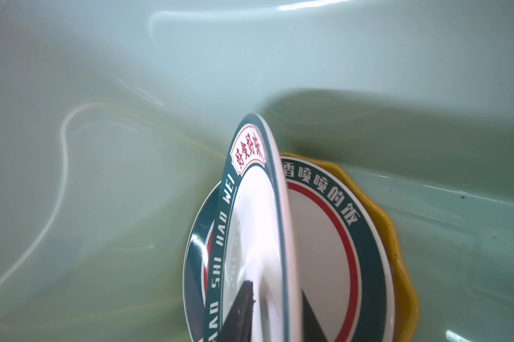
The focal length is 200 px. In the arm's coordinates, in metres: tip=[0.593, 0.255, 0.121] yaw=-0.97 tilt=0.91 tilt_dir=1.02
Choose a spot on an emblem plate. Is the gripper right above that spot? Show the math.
Emblem plate: at (330, 240)
Where the gripper would land: (312, 274)
Offset right in the image ≈ 0.017 m
Offset up in the image ≈ 0.023 m
Image right, in the arm's axes = (cos(yaw), sin(yaw)) = (cos(-0.97), sin(-0.97)) = (0.565, -0.825)
Image up, in the arm's axes = (-sin(yaw), cos(yaw)) = (0.825, 0.565)
Move = offset right × image right + offset up × image up = 0.017 × (0.565, -0.825) + 0.023 × (0.825, 0.565) = (0.029, -0.001) m
Goal = tip + move = (0.593, 0.255) + (0.029, -0.001) = (0.622, 0.254) m
Distance to move = √(0.029² + (-0.001)²) = 0.029 m
Lined up (within 0.02 m)? 0.029 ≥ 0.02, so no
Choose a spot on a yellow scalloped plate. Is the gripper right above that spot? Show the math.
Yellow scalloped plate: at (407, 305)
Where the gripper would land: (312, 274)
Offset right in the image ≈ 0.059 m
Offset up in the image ≈ -0.014 m
Image right, in the arm's axes = (cos(yaw), sin(yaw)) = (cos(-0.97), sin(-0.97)) = (0.565, -0.825)
Image up, in the arm's axes = (-sin(yaw), cos(yaw)) = (0.825, 0.565)
Move = offset right × image right + offset up × image up = 0.059 × (0.565, -0.825) + (-0.014) × (0.825, 0.565) = (0.022, -0.057) m
Goal = tip + move = (0.593, 0.255) + (0.022, -0.057) = (0.615, 0.198) m
Distance to move = √(0.022² + (-0.057)²) = 0.061 m
Lined up (within 0.02 m)? 0.061 ≥ 0.02, so no
